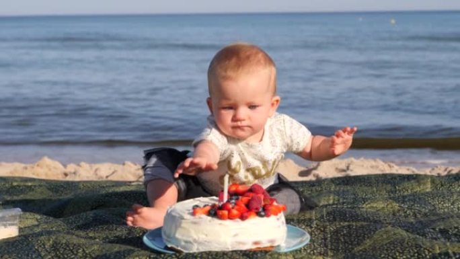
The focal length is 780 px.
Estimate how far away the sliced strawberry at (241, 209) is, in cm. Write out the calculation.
Edge pixels: (236, 204), (246, 211)
Physical span ≈ 5.1 cm
Span in pixels = √((246 − 236)² + (211 − 204)²) = 12 px
Distance = focal length × physical span / span in pixels = 780 × 5.1 / 12 = 331.5 cm
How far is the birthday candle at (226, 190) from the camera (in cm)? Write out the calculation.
Edge pixels: (226, 173), (224, 202)
Physical span ≈ 11.9 cm
Span in pixels = √((226 − 224)² + (202 − 173)²) = 29 px
Distance = focal length × physical span / span in pixels = 780 × 11.9 / 29 = 320.1 cm
